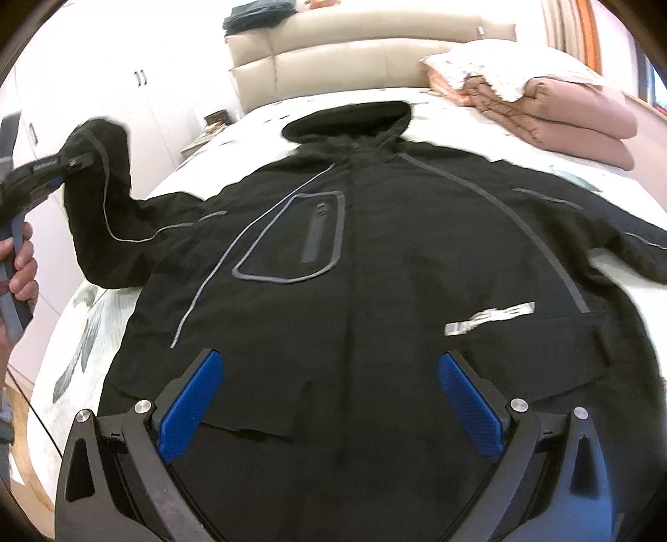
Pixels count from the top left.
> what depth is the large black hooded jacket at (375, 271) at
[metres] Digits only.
0.220
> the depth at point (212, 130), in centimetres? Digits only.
135.6
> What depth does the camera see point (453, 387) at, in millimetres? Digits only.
92
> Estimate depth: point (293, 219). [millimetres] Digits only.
309
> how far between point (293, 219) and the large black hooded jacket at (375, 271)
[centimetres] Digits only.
14.0
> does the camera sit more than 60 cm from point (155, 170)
Yes
